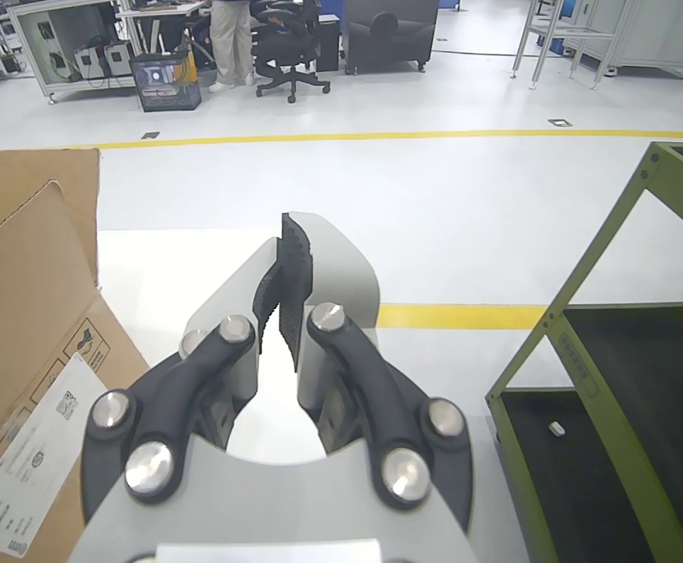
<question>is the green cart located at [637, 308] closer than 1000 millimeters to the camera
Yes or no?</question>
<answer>Yes.</answer>
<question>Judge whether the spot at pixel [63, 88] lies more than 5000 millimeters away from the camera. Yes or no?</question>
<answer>No.</answer>
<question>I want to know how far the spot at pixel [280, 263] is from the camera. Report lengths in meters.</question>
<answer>Roughly 0.119 meters.</answer>
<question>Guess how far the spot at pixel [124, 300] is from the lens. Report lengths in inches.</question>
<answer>18.1 inches or so.</answer>
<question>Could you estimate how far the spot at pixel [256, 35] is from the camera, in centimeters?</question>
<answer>235.4 centimeters or so.</answer>
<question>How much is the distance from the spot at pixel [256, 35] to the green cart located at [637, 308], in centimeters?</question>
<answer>Straight line: 283.9 centimeters.</answer>
